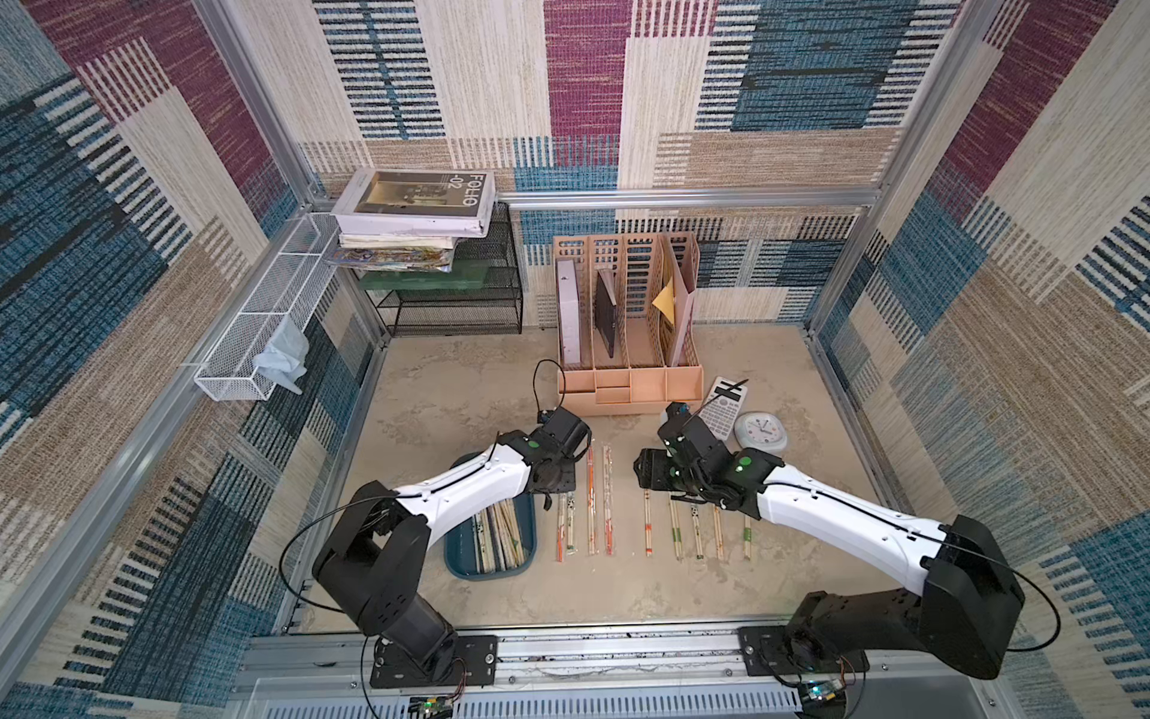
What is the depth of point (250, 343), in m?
0.742
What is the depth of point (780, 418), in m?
1.045
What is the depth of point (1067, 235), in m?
0.613
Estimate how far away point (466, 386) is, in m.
1.139
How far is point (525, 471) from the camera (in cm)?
60.2
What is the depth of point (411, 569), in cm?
45.1
